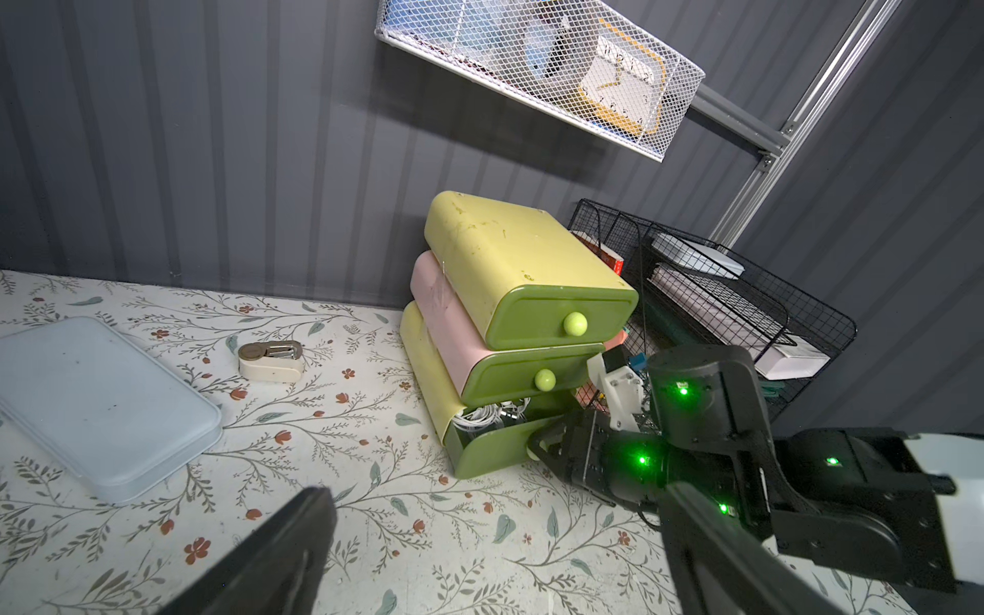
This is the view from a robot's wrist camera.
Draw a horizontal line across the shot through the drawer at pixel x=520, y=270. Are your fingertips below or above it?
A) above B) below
B
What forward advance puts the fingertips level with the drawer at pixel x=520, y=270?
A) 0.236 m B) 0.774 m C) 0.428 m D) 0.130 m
A
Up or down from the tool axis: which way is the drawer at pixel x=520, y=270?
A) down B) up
A
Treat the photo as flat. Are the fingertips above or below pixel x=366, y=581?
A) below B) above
B
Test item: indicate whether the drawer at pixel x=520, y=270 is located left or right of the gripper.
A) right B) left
A
